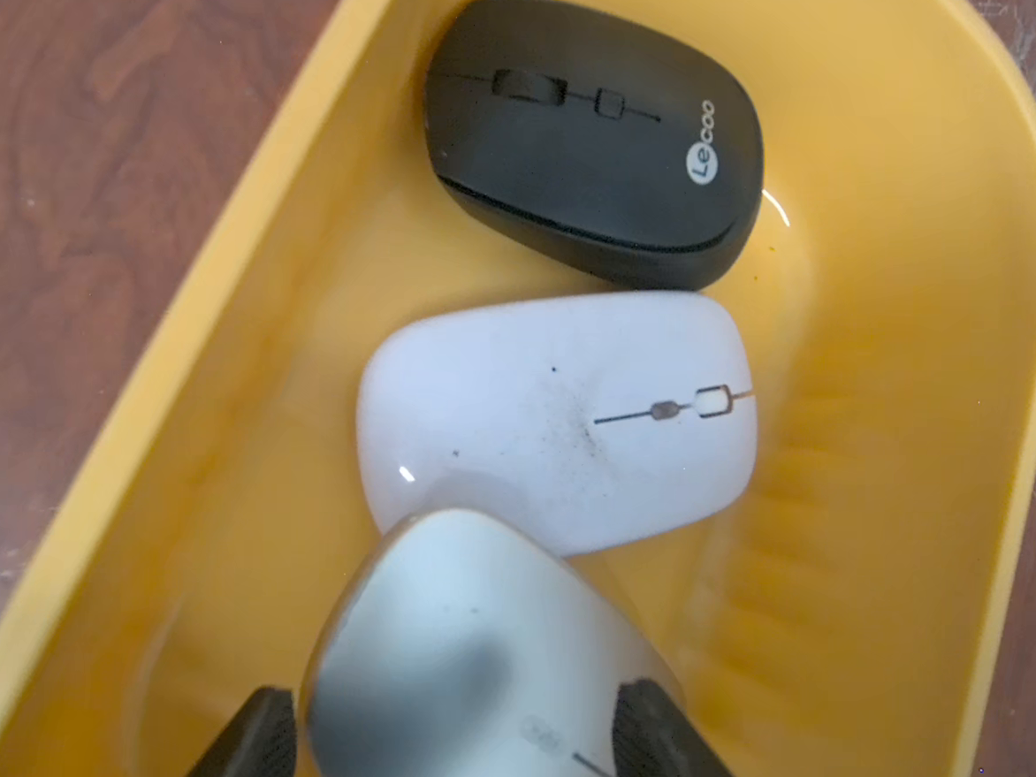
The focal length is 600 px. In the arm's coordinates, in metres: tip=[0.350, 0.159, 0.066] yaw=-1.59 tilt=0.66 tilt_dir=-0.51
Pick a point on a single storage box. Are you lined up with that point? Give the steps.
Single storage box: at (926, 318)
Spot straight below the gripper: (436, 688)
Gap right in the picture ≈ 0.137 m
Gap up in the picture ≈ 0.075 m
Picture right, in the arm's axes = (cos(yaw), sin(yaw)) = (cos(-1.59), sin(-1.59)) = (-0.019, -1.000)
Picture up, in the arm's axes = (-sin(yaw), cos(yaw)) = (1.000, -0.019)
Move = gap right · picture right + gap up · picture up = 0.137 · (-0.019, -1.000) + 0.075 · (1.000, -0.019) = (0.072, -0.138) m
New position = tip + move = (0.350, 0.159) + (0.072, -0.138) = (0.422, 0.021) m
Length of the move = √(0.072² + (-0.138)²) = 0.156 m
Lined up (within 0.02 m)? 0.156 ≥ 0.02, so no
